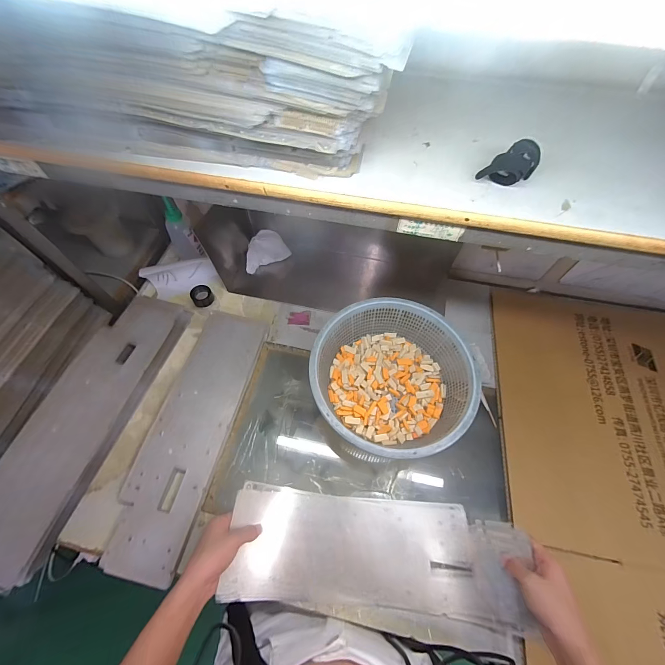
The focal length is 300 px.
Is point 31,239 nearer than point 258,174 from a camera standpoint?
No

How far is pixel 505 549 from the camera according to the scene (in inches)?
15.71

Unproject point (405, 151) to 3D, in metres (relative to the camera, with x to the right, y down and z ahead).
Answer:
(0.073, -0.182, 0.305)

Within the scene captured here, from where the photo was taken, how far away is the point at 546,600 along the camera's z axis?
1.095 feet

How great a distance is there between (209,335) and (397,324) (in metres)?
0.352

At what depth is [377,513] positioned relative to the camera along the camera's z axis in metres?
0.442

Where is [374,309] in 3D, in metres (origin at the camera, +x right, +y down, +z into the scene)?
(0.074, -0.041, 0.536)

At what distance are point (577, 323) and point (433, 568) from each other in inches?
19.72

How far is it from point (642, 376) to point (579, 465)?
0.202 m

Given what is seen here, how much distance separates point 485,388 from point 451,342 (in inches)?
4.58

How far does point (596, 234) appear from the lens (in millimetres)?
255

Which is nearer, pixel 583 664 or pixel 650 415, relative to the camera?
pixel 583 664

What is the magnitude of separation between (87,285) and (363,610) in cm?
67.6

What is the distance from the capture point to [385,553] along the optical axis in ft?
1.383

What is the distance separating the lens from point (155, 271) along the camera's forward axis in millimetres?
606

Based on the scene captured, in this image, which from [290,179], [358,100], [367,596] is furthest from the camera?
[367,596]

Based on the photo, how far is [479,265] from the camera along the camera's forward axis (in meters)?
0.642

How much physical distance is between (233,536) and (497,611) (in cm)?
34.6

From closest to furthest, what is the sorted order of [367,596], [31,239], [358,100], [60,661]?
[358,100]
[367,596]
[31,239]
[60,661]

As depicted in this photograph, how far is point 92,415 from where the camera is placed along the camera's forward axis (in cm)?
46.0

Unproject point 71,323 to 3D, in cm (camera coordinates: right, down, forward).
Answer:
(-45.3, -1.5, 52.7)

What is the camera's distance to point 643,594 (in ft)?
1.278

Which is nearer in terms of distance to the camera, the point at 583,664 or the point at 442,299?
the point at 583,664
